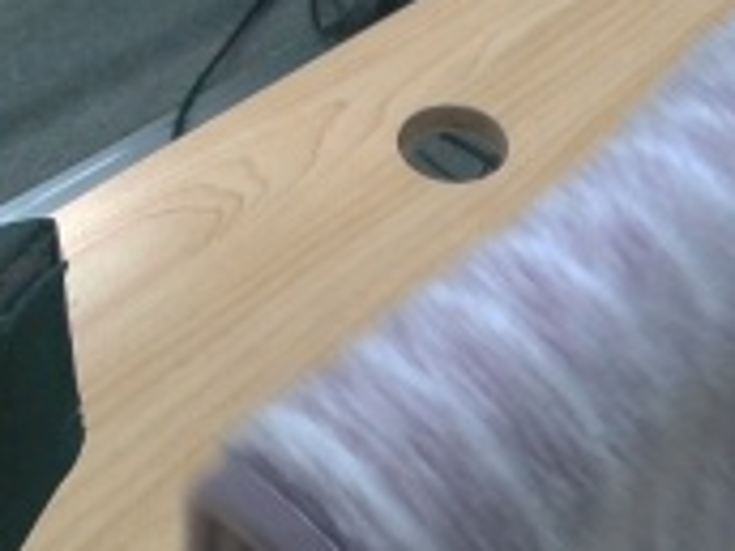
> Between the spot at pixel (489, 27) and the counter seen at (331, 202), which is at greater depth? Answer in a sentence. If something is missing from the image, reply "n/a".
The spot at pixel (489, 27) is more distant.
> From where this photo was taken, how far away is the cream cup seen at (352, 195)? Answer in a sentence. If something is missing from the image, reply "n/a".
n/a
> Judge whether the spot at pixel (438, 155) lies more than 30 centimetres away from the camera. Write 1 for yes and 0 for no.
1
